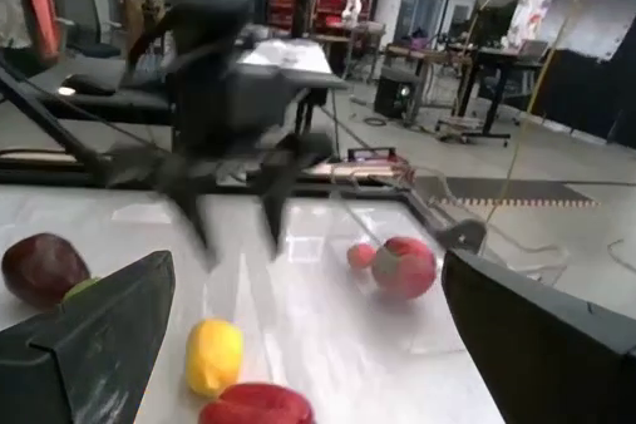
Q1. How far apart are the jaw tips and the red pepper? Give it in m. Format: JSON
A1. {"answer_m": 0.201}

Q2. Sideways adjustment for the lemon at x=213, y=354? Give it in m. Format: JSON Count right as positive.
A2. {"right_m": -0.055}

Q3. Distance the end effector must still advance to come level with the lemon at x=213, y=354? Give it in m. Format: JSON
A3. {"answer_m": 0.166}

